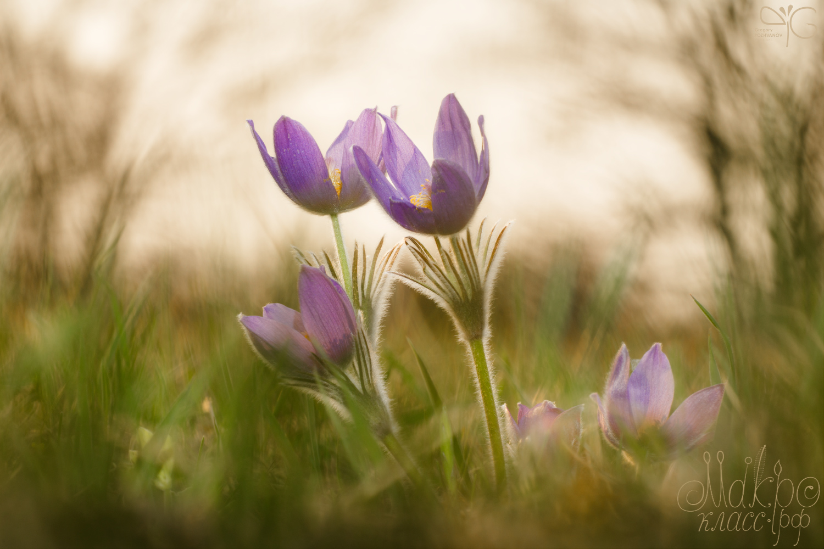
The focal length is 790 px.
the violet petal at x=326, y=313 width (real) = 2 cm
the violet petal at x=326, y=313 real-world length = 4 cm
the purple pasque flower at x=435, y=183 - width = 5 cm
